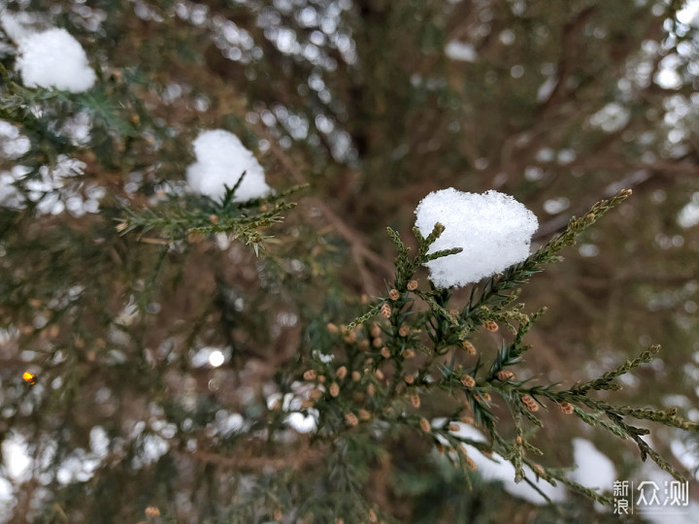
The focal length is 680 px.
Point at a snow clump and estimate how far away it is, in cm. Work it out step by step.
Location: (475, 234)
Opposite edges: (422, 235), (536, 229)
Size in pixels = sqrt((536 - 422)**2 + (235 - 229)**2) = 114 px
Real size ~ 3.7 cm
Depth = focal length * real size / size in pixels = 680 * 3.7 / 114 = 22.1 cm
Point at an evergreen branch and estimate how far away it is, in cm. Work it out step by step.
Location: (615, 373)
Opposite edges: (574, 394), (659, 349)
Size in pixels = sqrt((659 - 574)**2 + (394 - 349)**2) = 96 px
Real size ~ 3.0 cm
Depth = focal length * real size / size in pixels = 680 * 3.0 / 96 = 21.2 cm
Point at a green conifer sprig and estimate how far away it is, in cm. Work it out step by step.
Location: (209, 217)
Opposite edges: (117, 225), (294, 206)
Size in pixels = sqrt((294 - 117)**2 + (225 - 206)**2) = 178 px
Real size ~ 6.5 cm
Depth = focal length * real size / size in pixels = 680 * 6.5 / 178 = 24.8 cm
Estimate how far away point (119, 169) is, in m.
0.30
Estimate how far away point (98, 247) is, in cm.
31.3
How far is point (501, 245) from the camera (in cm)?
22.0
